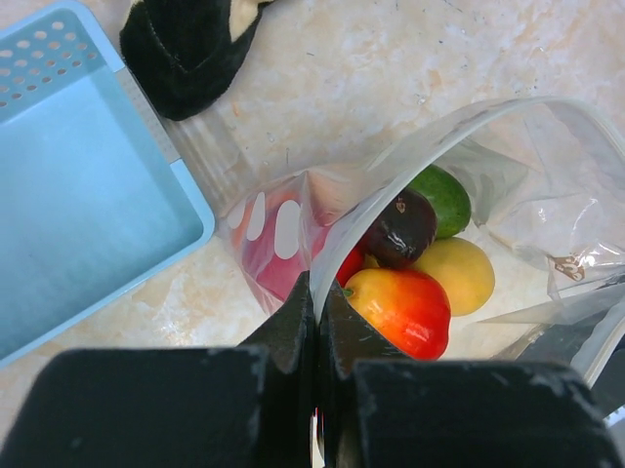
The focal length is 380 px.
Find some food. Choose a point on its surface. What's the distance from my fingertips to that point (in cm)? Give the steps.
Where the fingertips would meet: pixel (319, 283), depth ≈ 14.9 cm
Food: pixel (404, 304), depth ≈ 20.5 cm
Ahead = object depth - fingertip depth = 20.5 - 14.9 = 5.6 cm
Right of the fingertips ≈ 4.6 cm
Down from the fingertips ≈ 1.9 cm
Straight-line distance = sqrt(ahead^2 + right^2 + down^2) = sqrt(5.6^2 + 4.6^2 + 1.9^2) = 7.5 cm
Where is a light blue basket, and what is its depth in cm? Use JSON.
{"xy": [103, 205], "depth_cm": 36.0}
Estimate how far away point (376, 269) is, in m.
0.218
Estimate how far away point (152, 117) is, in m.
0.284
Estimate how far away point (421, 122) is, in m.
0.381
